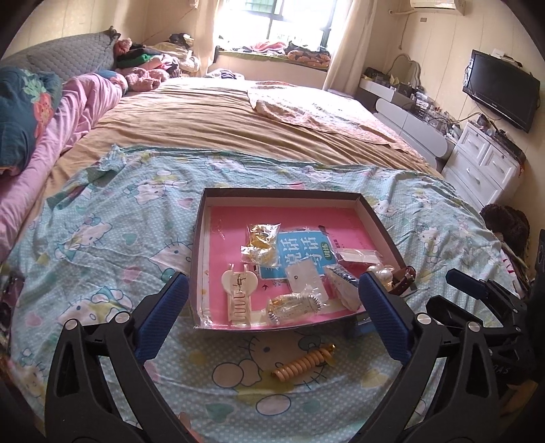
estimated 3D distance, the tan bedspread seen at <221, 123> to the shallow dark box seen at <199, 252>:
52.6 cm
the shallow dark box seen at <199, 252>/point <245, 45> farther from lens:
Point <245, 45>
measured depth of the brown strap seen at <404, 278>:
22.4 cm
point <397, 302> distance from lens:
7.9 cm
